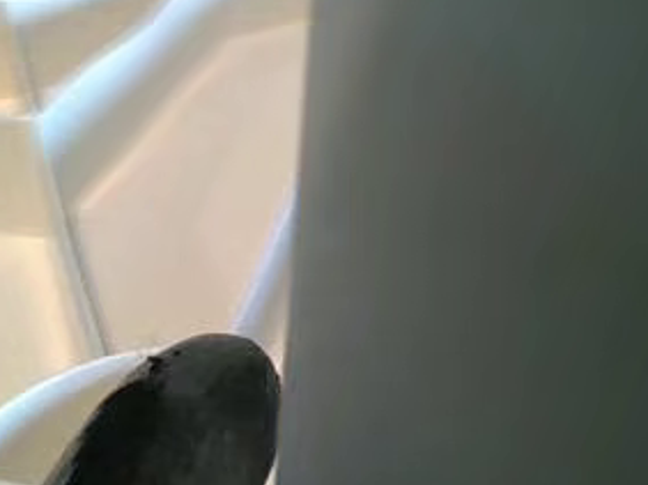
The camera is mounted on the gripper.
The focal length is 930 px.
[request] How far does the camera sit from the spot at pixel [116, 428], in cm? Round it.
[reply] about 7 cm
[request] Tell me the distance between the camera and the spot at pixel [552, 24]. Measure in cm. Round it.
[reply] about 6 cm
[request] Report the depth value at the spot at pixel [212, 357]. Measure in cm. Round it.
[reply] about 9 cm
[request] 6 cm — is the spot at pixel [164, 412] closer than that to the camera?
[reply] no
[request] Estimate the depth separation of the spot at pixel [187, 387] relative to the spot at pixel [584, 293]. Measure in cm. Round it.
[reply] about 2 cm
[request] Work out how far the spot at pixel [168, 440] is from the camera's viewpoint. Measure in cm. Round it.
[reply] about 7 cm
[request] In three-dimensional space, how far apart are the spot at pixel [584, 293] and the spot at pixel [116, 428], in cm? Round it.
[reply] about 4 cm
